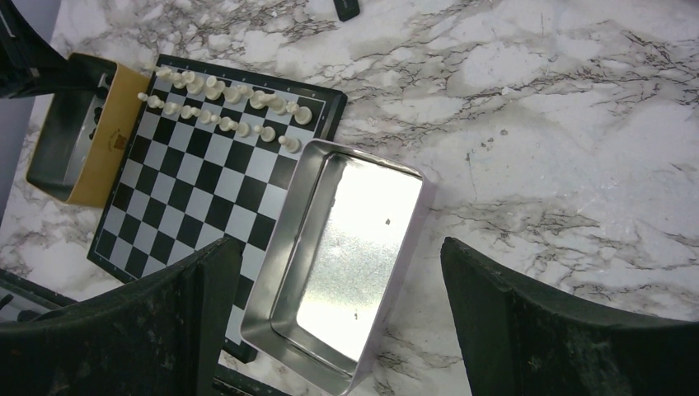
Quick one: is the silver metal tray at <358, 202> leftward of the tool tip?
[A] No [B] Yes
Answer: A
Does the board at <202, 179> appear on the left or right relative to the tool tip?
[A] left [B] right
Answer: A
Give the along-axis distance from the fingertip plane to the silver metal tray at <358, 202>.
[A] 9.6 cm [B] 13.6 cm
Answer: B
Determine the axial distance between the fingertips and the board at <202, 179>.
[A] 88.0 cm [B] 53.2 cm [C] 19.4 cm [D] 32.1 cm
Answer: C
